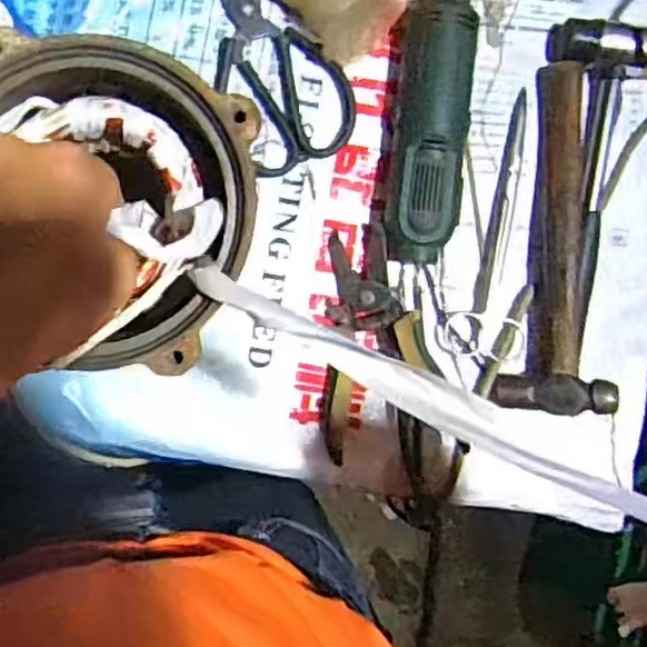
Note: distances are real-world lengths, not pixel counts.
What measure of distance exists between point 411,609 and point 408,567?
0.03 meters

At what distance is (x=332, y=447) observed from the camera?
20.90 inches

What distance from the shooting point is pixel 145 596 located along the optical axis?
369mm

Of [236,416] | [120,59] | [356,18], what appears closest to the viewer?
[120,59]

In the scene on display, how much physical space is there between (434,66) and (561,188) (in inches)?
4.86

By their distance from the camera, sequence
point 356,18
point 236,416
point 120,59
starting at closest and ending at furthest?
1. point 120,59
2. point 356,18
3. point 236,416

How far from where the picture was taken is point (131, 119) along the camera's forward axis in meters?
0.33

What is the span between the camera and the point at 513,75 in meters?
0.54

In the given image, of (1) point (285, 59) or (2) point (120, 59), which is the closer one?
(2) point (120, 59)

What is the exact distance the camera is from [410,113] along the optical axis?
1.627ft

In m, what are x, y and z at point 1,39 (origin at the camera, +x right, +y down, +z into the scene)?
(-0.138, -0.121, 0.298)

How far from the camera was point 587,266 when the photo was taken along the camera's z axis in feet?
1.76

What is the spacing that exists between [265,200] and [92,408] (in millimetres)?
186

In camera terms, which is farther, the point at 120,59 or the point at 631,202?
the point at 631,202

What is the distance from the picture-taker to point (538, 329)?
0.54 m

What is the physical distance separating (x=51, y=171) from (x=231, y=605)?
0.23 m

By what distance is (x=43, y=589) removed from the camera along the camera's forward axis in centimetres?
35.7

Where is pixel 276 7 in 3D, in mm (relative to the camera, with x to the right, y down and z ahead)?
(-33, -224, 508)

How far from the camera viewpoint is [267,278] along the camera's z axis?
1.721ft

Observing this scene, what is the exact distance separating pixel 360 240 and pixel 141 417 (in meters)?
0.20

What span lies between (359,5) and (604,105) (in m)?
0.19

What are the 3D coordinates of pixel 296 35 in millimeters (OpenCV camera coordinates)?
(-19, -205, 512)
